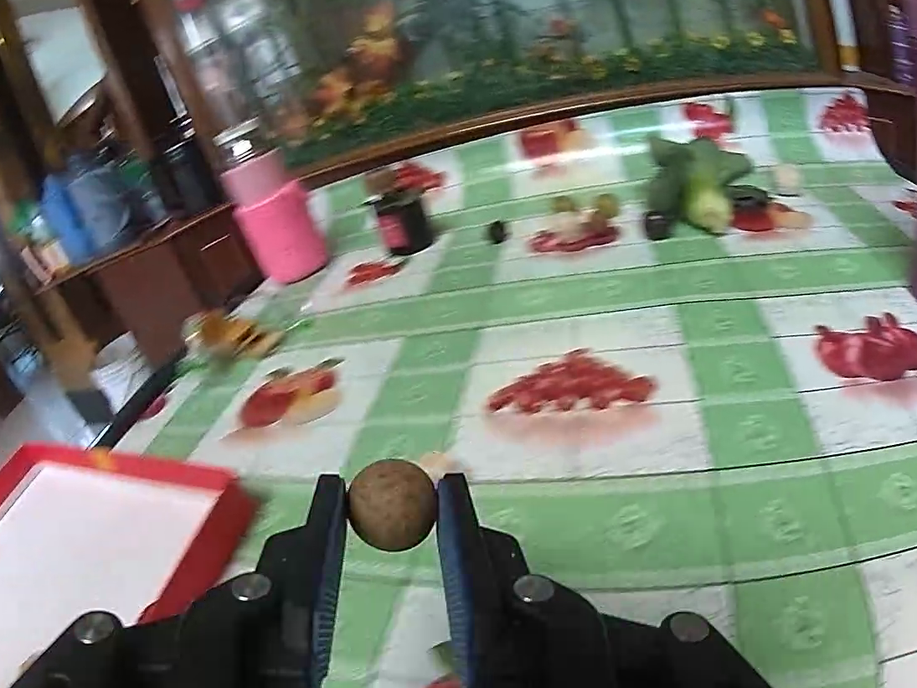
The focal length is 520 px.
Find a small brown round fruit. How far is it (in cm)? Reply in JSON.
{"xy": [390, 499], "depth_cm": 10.8}
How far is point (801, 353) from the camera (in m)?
0.223
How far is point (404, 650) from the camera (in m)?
0.181
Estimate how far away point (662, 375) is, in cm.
25.6
